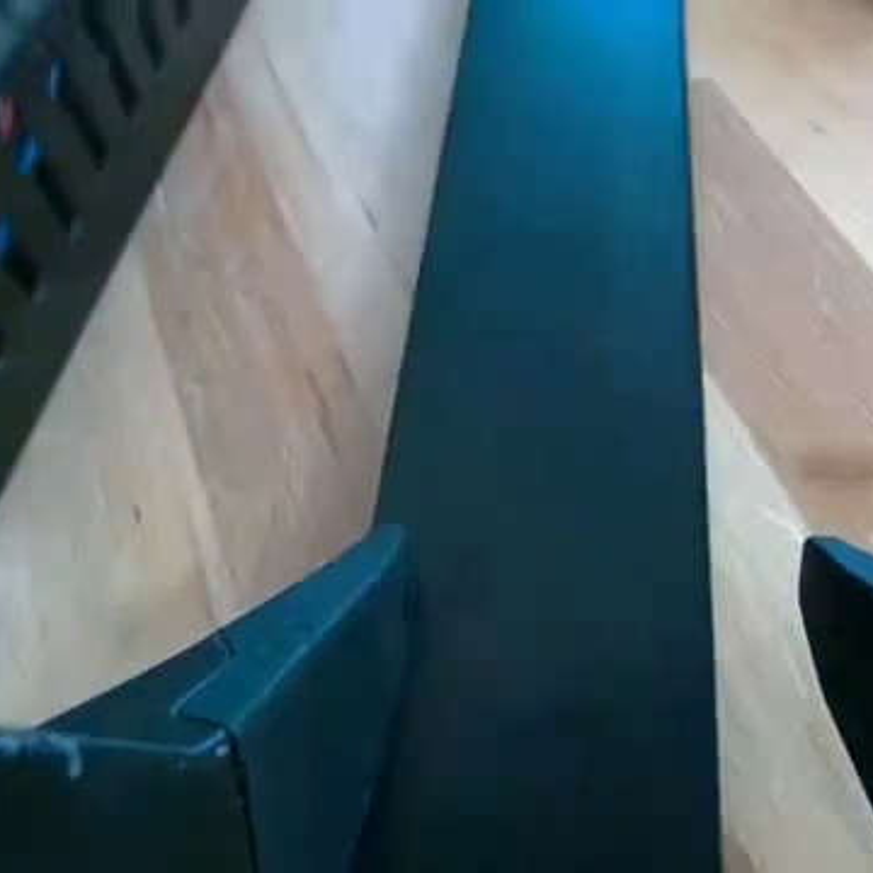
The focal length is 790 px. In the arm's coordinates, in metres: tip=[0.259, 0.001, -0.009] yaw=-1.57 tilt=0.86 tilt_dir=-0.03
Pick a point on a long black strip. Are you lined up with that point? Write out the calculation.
Long black strip: at (549, 774)
Going straight down, the gripper lands at: (610, 571)
Error right in the picture ~ -0.009 m
Error up in the picture ~ -0.026 m
Picture right, in the arm's axes = (cos(yaw), sin(yaw)) = (cos(-1.57), sin(-1.57)) = (0.001, -1.000)
Picture up, in the arm's axes = (-sin(yaw), cos(yaw)) = (1.000, 0.001)
Move = error right * picture right + error up * picture up = -0.009 * (0.001, -1.000) + (-0.026) * (1.000, 0.001) = (-0.026, 0.009) m
Target = tip + move = (0.259, 0.001) + (-0.026, 0.009) = (0.233, 0.010) m
Distance to move = sqrt((-0.026)**2 + 0.009**2) = 0.028 m
Lined up (within 0.02 m)? 0.028 >= 0.02, so no
